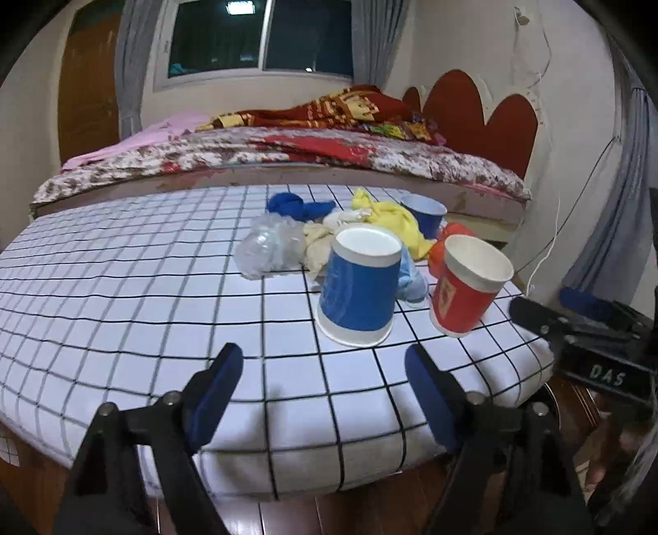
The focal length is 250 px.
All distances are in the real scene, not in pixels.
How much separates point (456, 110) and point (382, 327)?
1.555 m

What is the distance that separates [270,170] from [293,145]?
8.4cm

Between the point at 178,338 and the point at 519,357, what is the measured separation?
32.9 centimetres

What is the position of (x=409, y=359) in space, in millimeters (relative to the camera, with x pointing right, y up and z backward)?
(41, -37, -109)

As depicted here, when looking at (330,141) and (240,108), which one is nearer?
(330,141)

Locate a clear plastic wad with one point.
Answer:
(269, 243)

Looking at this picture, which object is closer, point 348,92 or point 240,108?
point 348,92

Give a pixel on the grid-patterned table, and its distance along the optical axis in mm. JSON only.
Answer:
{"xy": [123, 288], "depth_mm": 227}

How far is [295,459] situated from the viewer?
0.422 feet

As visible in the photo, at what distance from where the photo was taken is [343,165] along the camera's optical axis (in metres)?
0.598

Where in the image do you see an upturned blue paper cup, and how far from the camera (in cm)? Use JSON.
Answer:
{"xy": [360, 283], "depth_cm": 17.6}

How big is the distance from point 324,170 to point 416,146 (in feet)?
2.294

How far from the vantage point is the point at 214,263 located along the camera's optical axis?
0.284 meters

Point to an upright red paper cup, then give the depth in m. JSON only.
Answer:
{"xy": [469, 283], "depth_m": 0.177}

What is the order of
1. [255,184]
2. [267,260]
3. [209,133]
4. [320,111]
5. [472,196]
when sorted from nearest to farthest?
[267,260] < [255,184] < [472,196] < [209,133] < [320,111]

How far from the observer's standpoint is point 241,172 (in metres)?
0.548

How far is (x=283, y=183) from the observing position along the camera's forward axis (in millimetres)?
585

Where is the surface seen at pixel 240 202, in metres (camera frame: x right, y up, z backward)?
(-0.151, 0.145, -0.436)

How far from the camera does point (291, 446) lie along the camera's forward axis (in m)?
0.134

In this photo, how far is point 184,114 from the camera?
128.1 centimetres

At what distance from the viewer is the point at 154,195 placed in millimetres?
463
